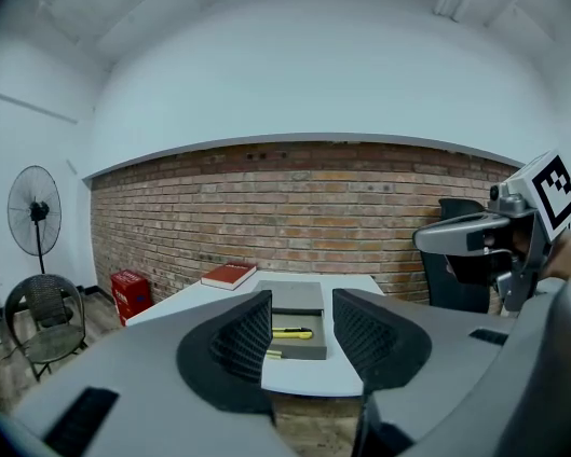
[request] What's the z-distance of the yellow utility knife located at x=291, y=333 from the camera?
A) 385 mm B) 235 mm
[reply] A)
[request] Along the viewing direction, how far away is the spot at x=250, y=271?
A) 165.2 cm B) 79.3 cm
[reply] B)
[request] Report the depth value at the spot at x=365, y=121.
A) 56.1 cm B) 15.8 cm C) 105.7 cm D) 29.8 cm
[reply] A)
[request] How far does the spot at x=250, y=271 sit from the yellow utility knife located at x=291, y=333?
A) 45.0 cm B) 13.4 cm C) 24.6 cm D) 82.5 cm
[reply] A)
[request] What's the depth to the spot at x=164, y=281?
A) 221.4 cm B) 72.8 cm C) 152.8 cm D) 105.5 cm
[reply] D)
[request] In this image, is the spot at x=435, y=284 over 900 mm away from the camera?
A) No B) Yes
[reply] A)
